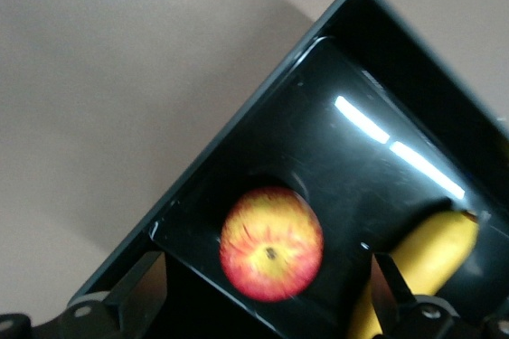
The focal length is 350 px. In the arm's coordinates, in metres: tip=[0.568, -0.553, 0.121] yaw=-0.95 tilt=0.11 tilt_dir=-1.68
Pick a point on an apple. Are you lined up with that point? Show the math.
Apple: at (272, 238)
Going straight down, the gripper lands at: (266, 222)
Gap right in the image ~ 0.003 m
Gap up in the image ~ -0.010 m
Image right, in the arm's axes = (cos(yaw), sin(yaw)) = (cos(-0.95), sin(-0.95)) = (0.582, -0.813)
Image up, in the arm's axes = (-sin(yaw), cos(yaw)) = (0.813, 0.582)
Move = gap right * image right + gap up * image up = 0.003 * (0.582, -0.813) + (-0.010) * (0.813, 0.582) = (-0.006, -0.008) m
New position = tip + move = (0.568, -0.553) + (-0.006, -0.008) = (0.562, -0.561) m
Distance to move = sqrt((-0.006)**2 + (-0.008)**2) = 0.010 m
Lined up (within 0.02 m)? 0.010 < 0.02, so yes
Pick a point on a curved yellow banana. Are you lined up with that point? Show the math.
Curved yellow banana: at (438, 245)
Going straight down, the gripper lands at: (266, 222)
Gap right in the image ~ 0.131 m
Gap up in the image ~ -0.037 m
Image right, in the arm's axes = (cos(yaw), sin(yaw)) = (cos(-0.95), sin(-0.95)) = (0.582, -0.813)
Image up, in the arm's axes = (-sin(yaw), cos(yaw)) = (0.813, 0.582)
Move = gap right * image right + gap up * image up = 0.131 * (0.582, -0.813) + (-0.037) * (0.813, 0.582) = (0.046, -0.128) m
New position = tip + move = (0.568, -0.553) + (0.046, -0.128) = (0.614, -0.681) m
Distance to move = sqrt(0.046**2 + (-0.128)**2) = 0.136 m
Lined up (within 0.02 m)? 0.136 >= 0.02, so no
